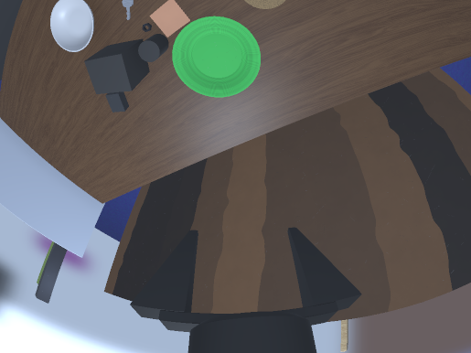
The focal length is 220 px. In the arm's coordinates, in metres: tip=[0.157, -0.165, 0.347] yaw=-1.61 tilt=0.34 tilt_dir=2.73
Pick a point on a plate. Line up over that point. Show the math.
Plate: pixel (216, 57)
Spot straight below the gripper: (254, 60)
Gap right in the image ~ -0.072 m
Gap up in the image ~ -0.001 m
Image right, in the arm's axes = (cos(yaw), sin(yaw)) = (cos(-1.61), sin(-1.61)) = (-0.039, -0.999)
Image up, in the arm's axes = (-sin(yaw), cos(yaw)) = (0.999, -0.039)
Move = gap right * image right + gap up * image up = -0.072 * (-0.039, -0.999) + (-0.001) * (0.999, -0.039) = (0.002, 0.072) m
Goal = tip + move = (0.157, -0.165) + (0.002, 0.072) = (0.159, -0.093) m
Distance to move = sqrt(0.002**2 + 0.072**2) = 0.072 m
Lined up to begin with (within 0.02 m)? 0.072 >= 0.02, so no
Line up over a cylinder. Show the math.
Cylinder: pixel (153, 48)
Spot straight below the gripper: (254, 60)
Gap right in the image ~ -0.177 m
Gap up in the image ~ 0.037 m
Image right, in the arm's axes = (cos(yaw), sin(yaw)) = (cos(-1.61), sin(-1.61)) = (-0.039, -0.999)
Image up, in the arm's axes = (-sin(yaw), cos(yaw)) = (0.999, -0.039)
Move = gap right * image right + gap up * image up = -0.177 * (-0.039, -0.999) + 0.037 * (0.999, -0.039) = (0.044, 0.175) m
Goal = tip + move = (0.157, -0.165) + (0.044, 0.175) = (0.201, 0.010) m
Distance to move = sqrt(0.044**2 + 0.175**2) = 0.180 m
Lined up to begin with (within 0.02 m)? 0.180 >= 0.02, so no
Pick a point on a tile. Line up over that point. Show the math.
Tile: pixel (170, 17)
Spot straight below the gripper: (254, 60)
Gap right in the image ~ -0.153 m
Gap up in the image ~ 0.083 m
Image right, in the arm's axes = (cos(yaw), sin(yaw)) = (cos(-1.61), sin(-1.61)) = (-0.039, -0.999)
Image up, in the arm's axes = (-sin(yaw), cos(yaw)) = (0.999, -0.039)
Move = gap right * image right + gap up * image up = -0.153 * (-0.039, -0.999) + 0.083 * (0.999, -0.039) = (0.089, 0.150) m
Goal = tip + move = (0.157, -0.165) + (0.089, 0.150) = (0.246, -0.015) m
Distance to move = sqrt(0.089**2 + 0.150**2) = 0.174 m
Lined up to begin with (within 0.02 m)? 0.174 >= 0.02, so no
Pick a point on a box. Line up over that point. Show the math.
Box: pixel (117, 68)
Spot straight below the gripper: (254, 60)
Gap right in the image ~ -0.235 m
Gap up in the image ~ 0.020 m (measured in the arm's xy plane; from this camera angle, the point appears below the landing spot)
Image right, in the arm's axes = (cos(yaw), sin(yaw)) = (cos(-1.61), sin(-1.61)) = (-0.039, -0.999)
Image up, in the arm's axes = (-sin(yaw), cos(yaw)) = (0.999, -0.039)
Move = gap right * image right + gap up * image up = -0.235 * (-0.039, -0.999) + 0.020 * (0.999, -0.039) = (0.029, 0.234) m
Goal = tip + move = (0.157, -0.165) + (0.029, 0.234) = (0.186, 0.069) m
Distance to move = sqrt(0.029**2 + 0.234**2) = 0.236 m
Lined up to begin with (within 0.02 m)? 0.236 >= 0.02, so no
